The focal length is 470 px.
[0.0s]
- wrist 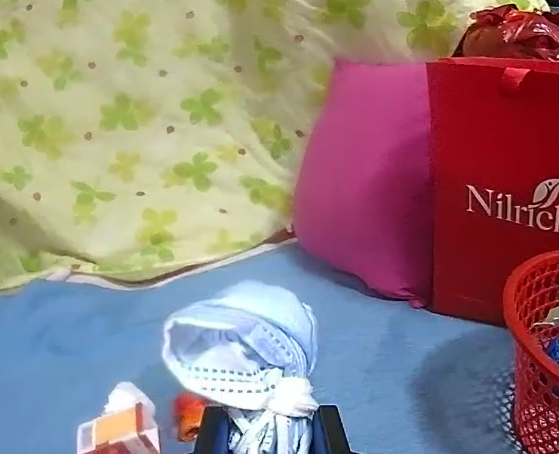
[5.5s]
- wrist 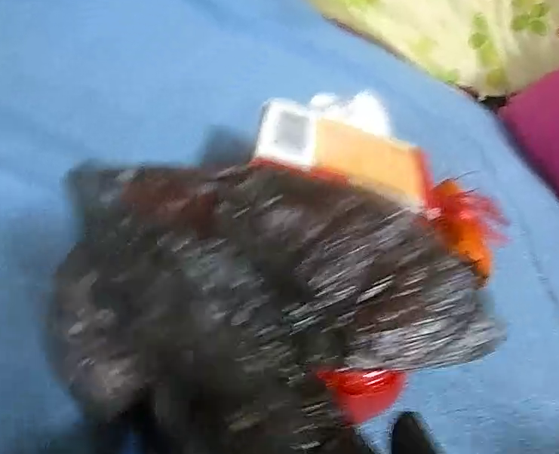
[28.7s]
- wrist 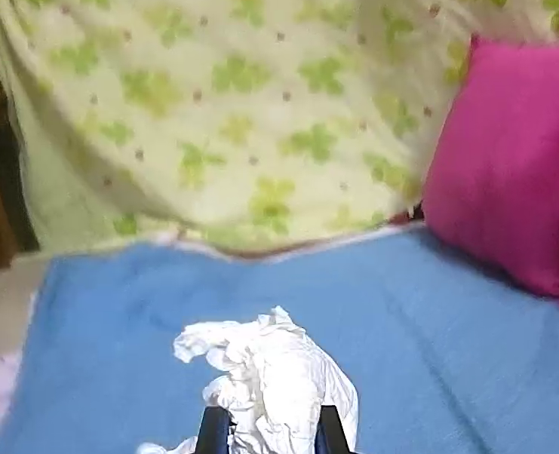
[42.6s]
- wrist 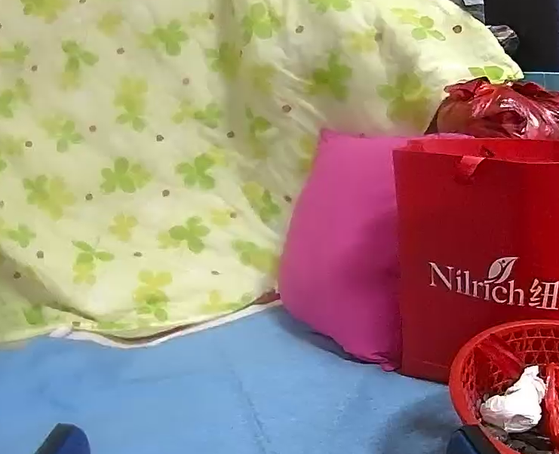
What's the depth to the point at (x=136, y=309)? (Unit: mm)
1004 millimeters.

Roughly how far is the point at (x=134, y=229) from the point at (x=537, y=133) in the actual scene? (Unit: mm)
915 millimeters.

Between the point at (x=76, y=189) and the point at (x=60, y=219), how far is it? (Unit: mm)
85 millimeters.

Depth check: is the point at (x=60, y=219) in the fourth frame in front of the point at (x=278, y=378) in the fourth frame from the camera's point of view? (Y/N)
N.

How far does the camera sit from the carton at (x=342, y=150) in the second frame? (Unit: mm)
199 millimeters.

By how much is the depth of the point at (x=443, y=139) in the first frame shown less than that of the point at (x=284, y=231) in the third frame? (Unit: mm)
402 millimeters.

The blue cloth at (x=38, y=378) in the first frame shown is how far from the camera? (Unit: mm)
611 millimeters.

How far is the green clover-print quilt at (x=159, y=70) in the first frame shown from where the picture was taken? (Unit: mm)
1078 millimeters.

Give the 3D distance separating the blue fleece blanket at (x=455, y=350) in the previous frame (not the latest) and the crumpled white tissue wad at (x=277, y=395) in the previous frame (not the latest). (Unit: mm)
423 millimeters.

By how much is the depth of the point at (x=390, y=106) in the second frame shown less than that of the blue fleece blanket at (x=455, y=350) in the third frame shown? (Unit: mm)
64 millimeters.

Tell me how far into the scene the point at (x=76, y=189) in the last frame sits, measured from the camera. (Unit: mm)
1093 millimeters.

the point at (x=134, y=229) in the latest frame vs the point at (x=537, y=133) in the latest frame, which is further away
The point at (x=134, y=229) in the latest frame.

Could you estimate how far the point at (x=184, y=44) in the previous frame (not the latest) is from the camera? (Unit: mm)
982 millimeters.

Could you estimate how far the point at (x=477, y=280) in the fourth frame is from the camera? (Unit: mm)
508 millimeters.

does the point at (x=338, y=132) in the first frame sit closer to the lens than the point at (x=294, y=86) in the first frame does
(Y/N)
Y.

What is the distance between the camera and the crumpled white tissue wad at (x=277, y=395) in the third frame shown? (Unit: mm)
108 millimeters.

